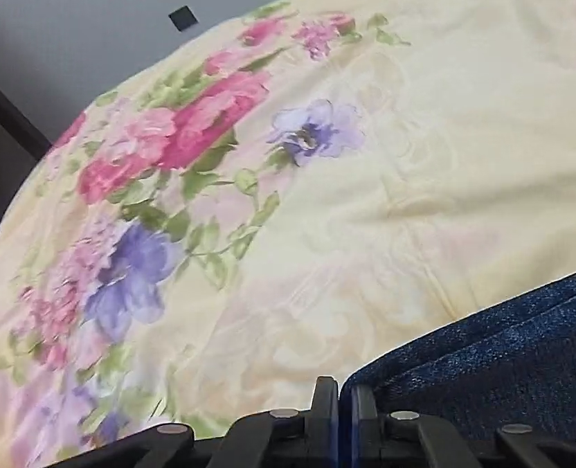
how far the point located at <484, 119> from the point at <145, 388>
The distance separating the point located at <484, 119> and the point at <145, 388> is roughly 313 mm.
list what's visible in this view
A cream floral cloth, a dark blue denim item, black gripper parts at the bottom edge, and a grey area in the top left corner.
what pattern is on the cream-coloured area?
It has a print of pink and purple flowers with green leaves.
What's the range from the camera to the point at <145, 388>?
The distance between the camera and the point at <145, 388> comes out to 351 mm.
What's the length of the vector from the point at <165, 240> to the point at <59, 106>?
The distance separating the point at <165, 240> and the point at <59, 106> is roughly 2047 mm.
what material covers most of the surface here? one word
Fabric
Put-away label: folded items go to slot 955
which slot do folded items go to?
Slot 955
